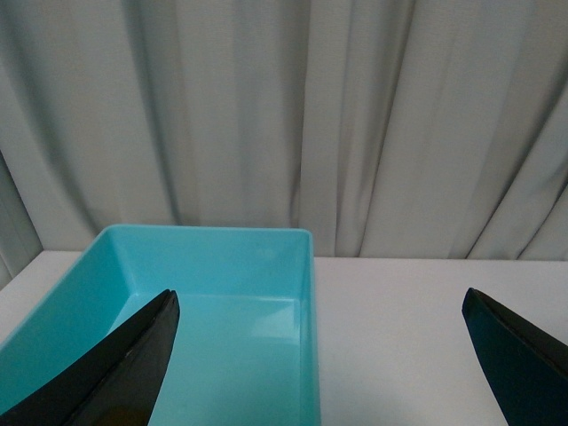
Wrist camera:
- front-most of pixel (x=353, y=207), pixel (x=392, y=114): Pixel (x=392, y=114).
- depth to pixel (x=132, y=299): 454 mm.
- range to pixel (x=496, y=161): 448 mm.
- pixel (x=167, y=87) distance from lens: 403 mm.
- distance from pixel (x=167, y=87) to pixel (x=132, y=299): 266 mm.
